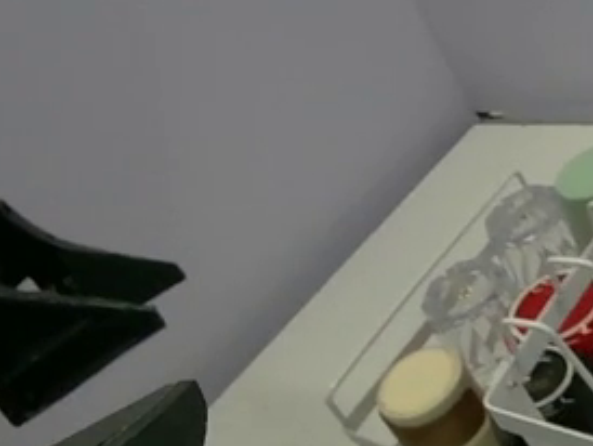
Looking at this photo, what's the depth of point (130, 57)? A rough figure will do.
90 cm, roughly.
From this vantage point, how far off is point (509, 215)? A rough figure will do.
About 65 cm from the camera.
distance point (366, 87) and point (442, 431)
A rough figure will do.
approx 61 cm
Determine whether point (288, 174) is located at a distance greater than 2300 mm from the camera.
No.
